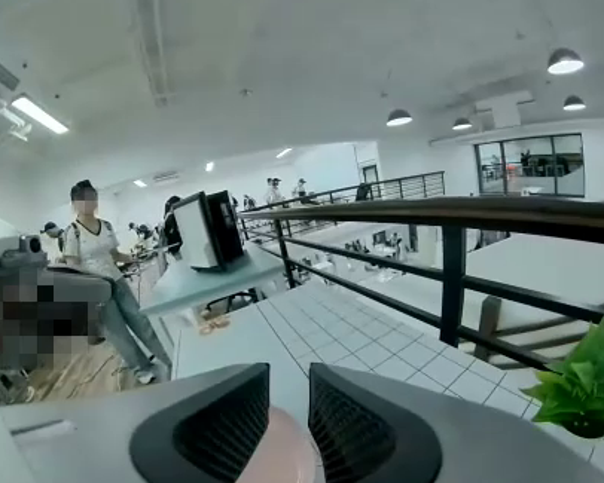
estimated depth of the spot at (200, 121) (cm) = 357
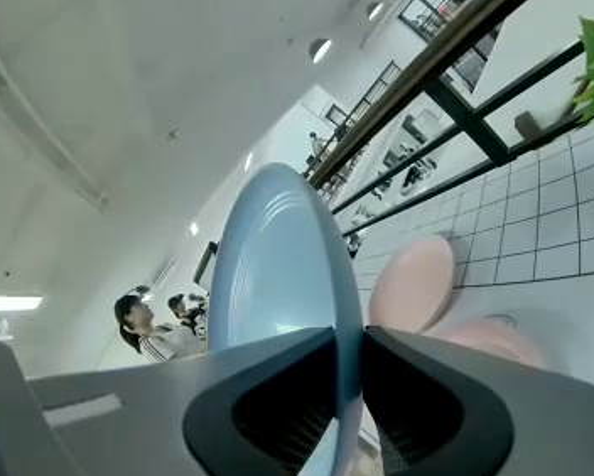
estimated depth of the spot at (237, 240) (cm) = 25
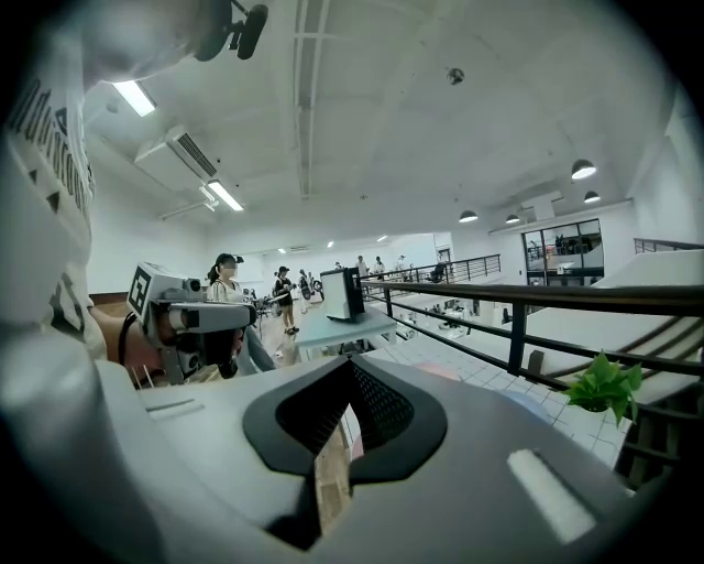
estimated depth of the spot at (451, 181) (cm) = 392
